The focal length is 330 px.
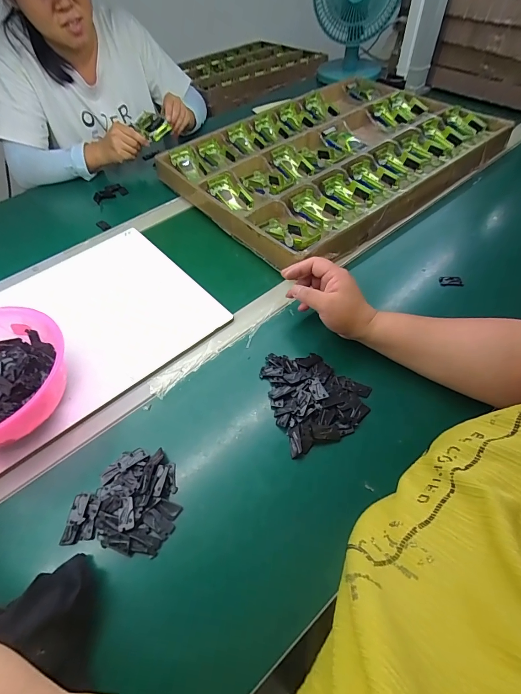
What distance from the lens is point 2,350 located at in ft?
1.50

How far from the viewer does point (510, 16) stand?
73.7 centimetres

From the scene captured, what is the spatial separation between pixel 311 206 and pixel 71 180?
558mm

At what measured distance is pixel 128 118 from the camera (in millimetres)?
855

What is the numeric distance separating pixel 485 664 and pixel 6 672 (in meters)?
0.28

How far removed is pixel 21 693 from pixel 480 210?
90.6cm

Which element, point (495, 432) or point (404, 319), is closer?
point (495, 432)

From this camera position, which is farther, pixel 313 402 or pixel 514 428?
pixel 313 402

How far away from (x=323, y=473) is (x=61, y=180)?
84.0 cm

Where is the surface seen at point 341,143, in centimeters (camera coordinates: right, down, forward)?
(17.8, -44.3, 73.8)

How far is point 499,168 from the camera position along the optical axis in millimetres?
699

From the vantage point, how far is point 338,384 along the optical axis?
1.412 ft

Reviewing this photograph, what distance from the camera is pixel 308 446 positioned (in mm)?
387

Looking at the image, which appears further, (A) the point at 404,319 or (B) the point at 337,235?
(B) the point at 337,235

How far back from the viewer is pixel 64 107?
782 mm

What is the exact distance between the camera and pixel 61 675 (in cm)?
26.5

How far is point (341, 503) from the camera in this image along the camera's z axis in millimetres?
509

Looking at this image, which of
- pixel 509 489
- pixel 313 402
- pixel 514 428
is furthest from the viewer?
pixel 313 402

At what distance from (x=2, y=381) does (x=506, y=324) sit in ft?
2.06

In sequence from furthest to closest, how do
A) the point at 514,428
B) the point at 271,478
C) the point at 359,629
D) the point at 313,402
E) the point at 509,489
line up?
the point at 271,478
the point at 313,402
the point at 514,428
the point at 509,489
the point at 359,629

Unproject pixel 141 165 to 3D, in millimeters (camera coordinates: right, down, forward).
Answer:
(-291, -442, 828)

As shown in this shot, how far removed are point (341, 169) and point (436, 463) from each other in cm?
57.9

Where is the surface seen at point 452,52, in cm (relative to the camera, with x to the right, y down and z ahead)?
(46.9, -71.7, 83.1)
